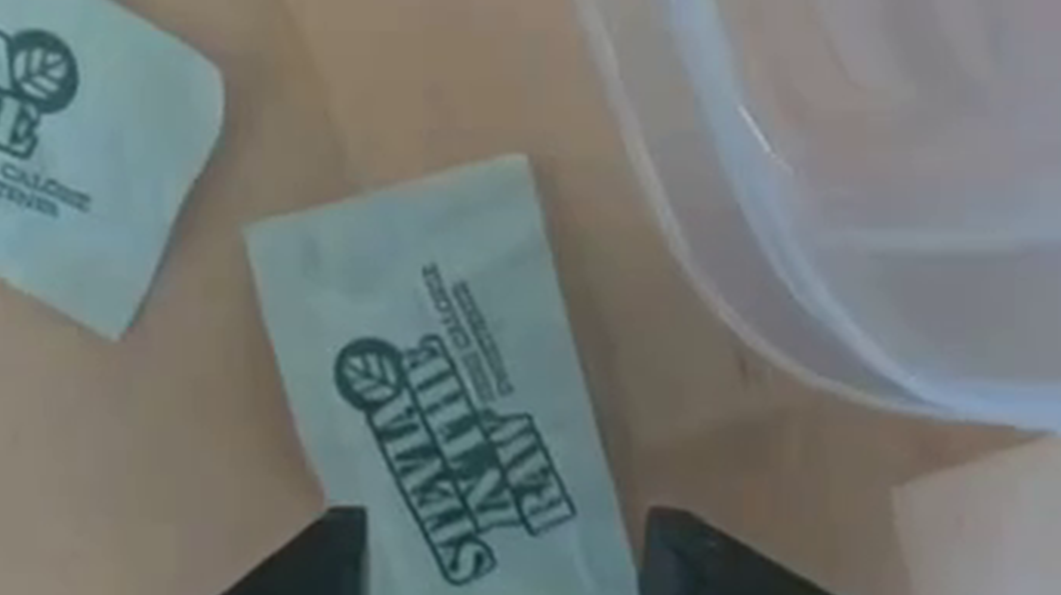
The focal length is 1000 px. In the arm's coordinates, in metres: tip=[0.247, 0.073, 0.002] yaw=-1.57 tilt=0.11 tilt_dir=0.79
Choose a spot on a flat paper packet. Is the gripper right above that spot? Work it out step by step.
Flat paper packet: at (451, 414)
Going straight down, the gripper lands at: (518, 513)
Gap right in the picture ≈ -0.008 m
Gap up in the picture ≈ 0.013 m
Picture right, in the arm's axes = (cos(yaw), sin(yaw)) = (cos(-1.57), sin(-1.57)) = (0.001, -1.000)
Picture up, in the arm's axes = (-sin(yaw), cos(yaw)) = (1.000, 0.001)
Move = gap right × picture right + gap up × picture up = -0.008 × (0.001, -1.000) + 0.013 × (1.000, 0.001) = (0.013, 0.008) m
New position = tip + move = (0.247, 0.073) + (0.013, 0.008) = (0.260, 0.081) m
Length of the move = √(0.013² + 0.008²) = 0.015 m
Lined up (within 0.02 m)? 0.015 < 0.02, so yes
